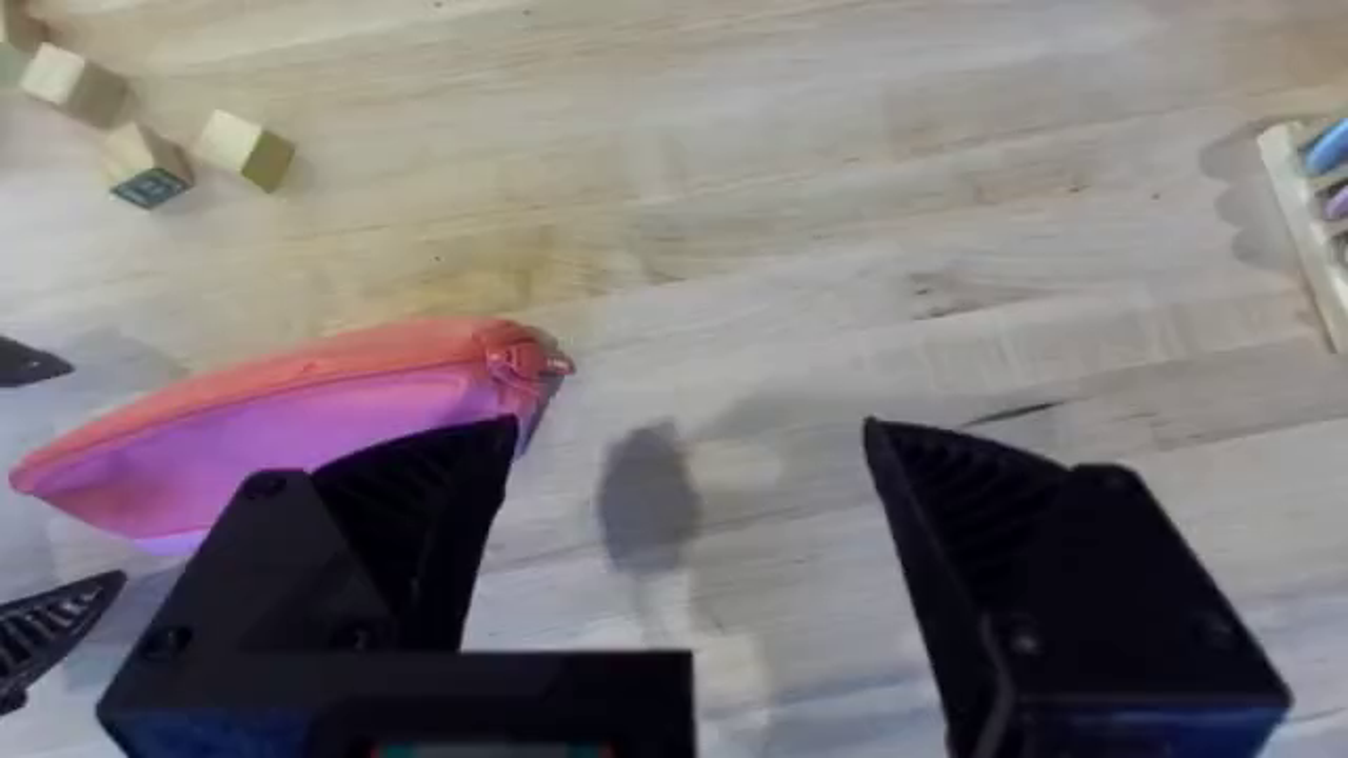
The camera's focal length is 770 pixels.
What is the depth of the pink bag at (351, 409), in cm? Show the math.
Physical size ≈ 23.2 cm
Edge pixels: (59, 508), (545, 345)
Size in pixels = √((545 − 59)² + (508 − 345)²) = 513 px
Depth = focal length × physical size ÷ size in pixels = 770 × 23.2 ÷ 513 = 34.8 cm
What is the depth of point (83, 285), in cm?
43.1
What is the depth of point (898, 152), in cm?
43.4
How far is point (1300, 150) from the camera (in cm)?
41.0
